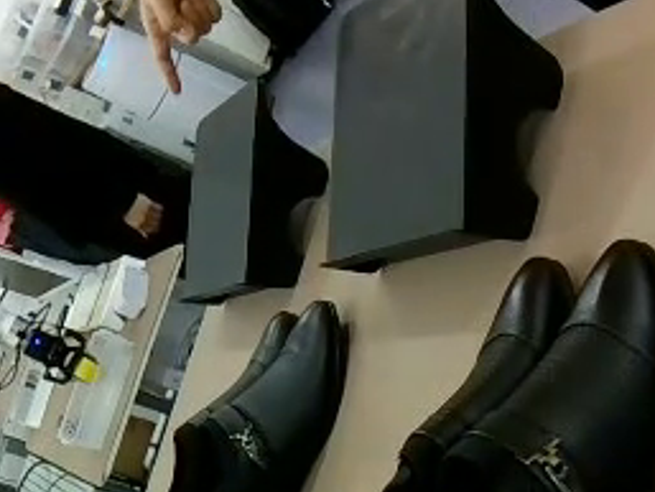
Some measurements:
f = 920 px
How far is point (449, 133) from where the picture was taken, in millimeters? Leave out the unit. 689
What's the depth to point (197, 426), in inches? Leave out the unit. 33.2
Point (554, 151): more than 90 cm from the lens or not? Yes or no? No.
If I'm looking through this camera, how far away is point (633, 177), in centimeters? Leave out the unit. 60.8
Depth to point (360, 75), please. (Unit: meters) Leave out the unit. 0.832
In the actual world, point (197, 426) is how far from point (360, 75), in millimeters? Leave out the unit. 358
